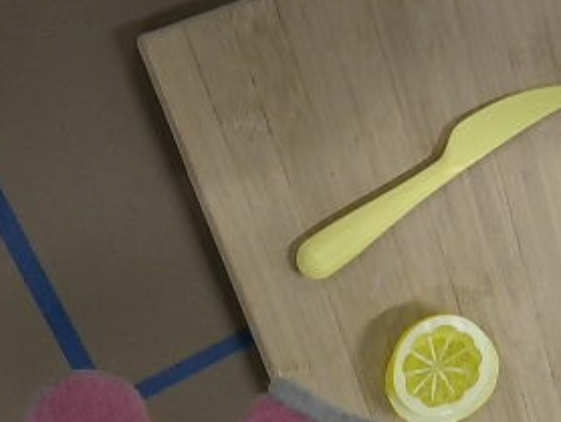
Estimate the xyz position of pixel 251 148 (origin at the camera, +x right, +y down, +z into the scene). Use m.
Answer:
(-0.014, -0.030, 0.456)

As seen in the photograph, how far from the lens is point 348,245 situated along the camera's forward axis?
18.58 inches

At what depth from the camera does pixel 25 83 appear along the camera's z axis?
43.5cm

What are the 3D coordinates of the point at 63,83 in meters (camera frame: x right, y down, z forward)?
(-0.097, -0.057, 0.440)

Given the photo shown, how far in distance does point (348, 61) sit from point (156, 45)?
0.304ft

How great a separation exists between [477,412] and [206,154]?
217 mm

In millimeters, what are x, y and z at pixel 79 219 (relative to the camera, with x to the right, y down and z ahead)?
(-94, 4, 454)

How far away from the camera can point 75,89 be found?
0.442 metres

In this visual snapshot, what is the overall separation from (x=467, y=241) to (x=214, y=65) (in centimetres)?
16.5

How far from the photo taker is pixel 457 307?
1.661 ft

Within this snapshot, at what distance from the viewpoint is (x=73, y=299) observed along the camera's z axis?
1.508 ft

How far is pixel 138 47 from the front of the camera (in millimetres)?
445

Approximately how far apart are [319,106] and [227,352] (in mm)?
136

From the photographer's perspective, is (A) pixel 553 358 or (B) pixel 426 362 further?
(A) pixel 553 358

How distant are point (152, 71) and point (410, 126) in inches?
5.18

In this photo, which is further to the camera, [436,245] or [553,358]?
[553,358]

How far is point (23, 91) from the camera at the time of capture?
0.436 meters

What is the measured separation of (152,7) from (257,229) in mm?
114

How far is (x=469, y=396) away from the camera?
1.629 ft

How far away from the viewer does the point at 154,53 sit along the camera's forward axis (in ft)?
1.424
